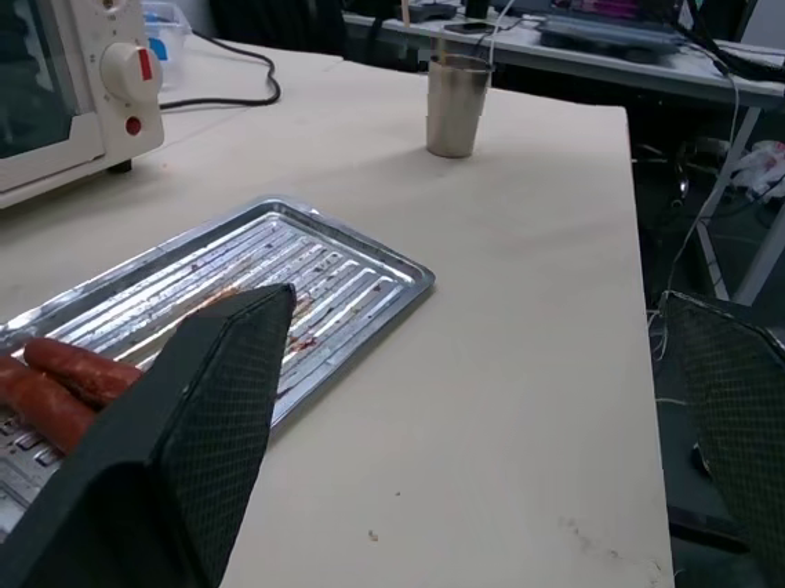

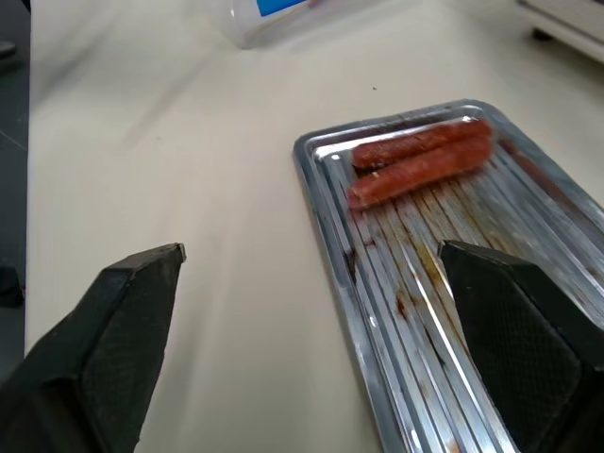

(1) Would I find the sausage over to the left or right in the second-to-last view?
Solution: left
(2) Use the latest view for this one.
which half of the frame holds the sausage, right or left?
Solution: right
